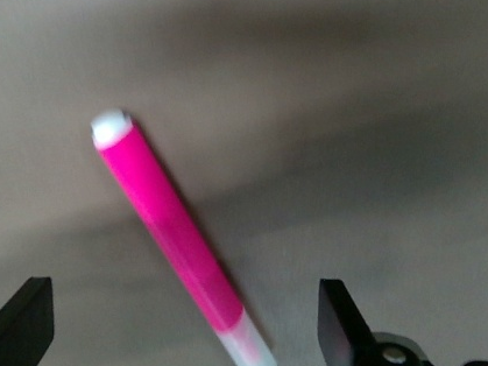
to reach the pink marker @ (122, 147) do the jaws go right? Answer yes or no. No
